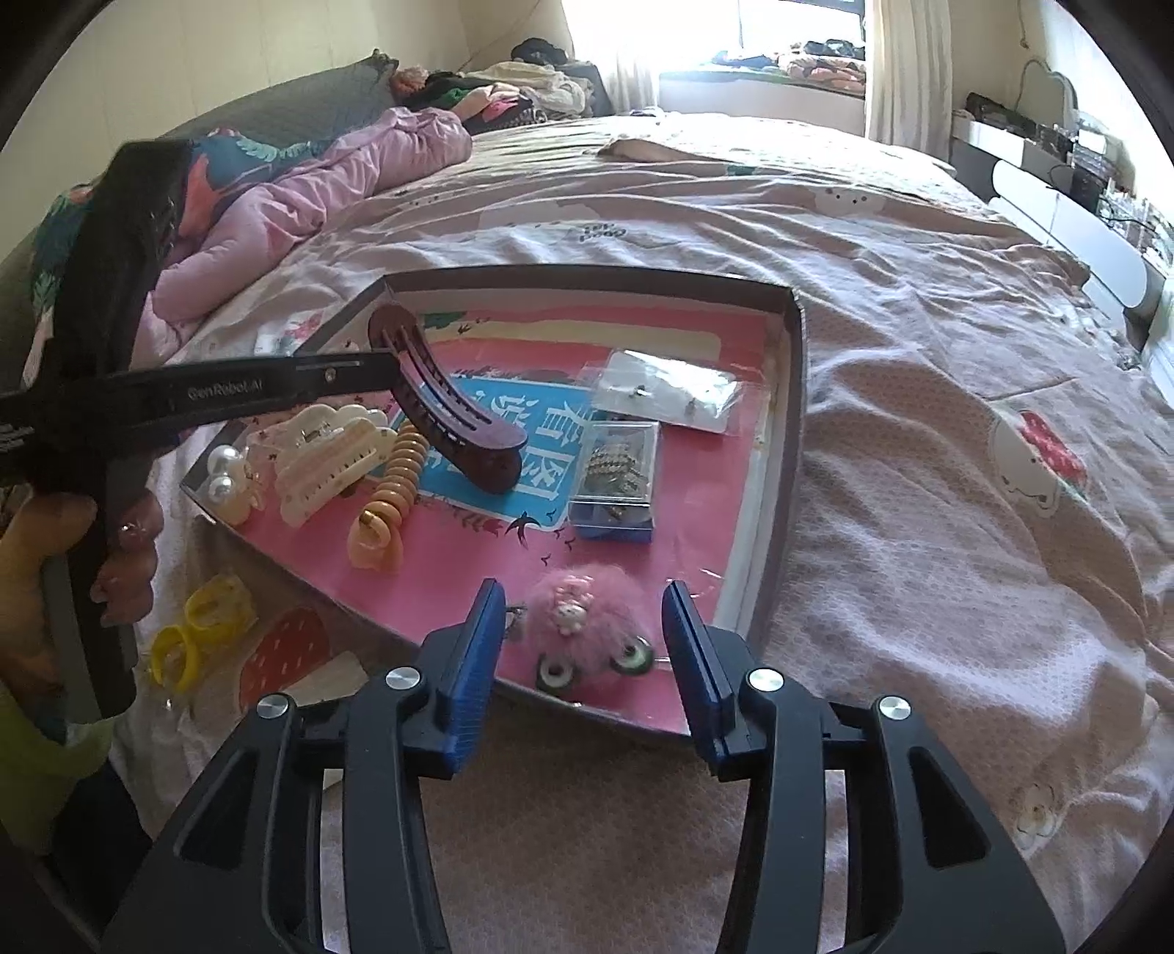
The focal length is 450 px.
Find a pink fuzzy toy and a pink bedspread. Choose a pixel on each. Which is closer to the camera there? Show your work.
Pink fuzzy toy: at (580, 621), depth ~ 12.4 cm
Pink bedspread: at (401, 147), depth ~ 83.8 cm
Depths: 12.4 < 83.8
Answer: pink fuzzy toy
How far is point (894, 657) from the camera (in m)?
0.12
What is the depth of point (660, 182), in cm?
46.3
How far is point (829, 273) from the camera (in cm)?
28.9
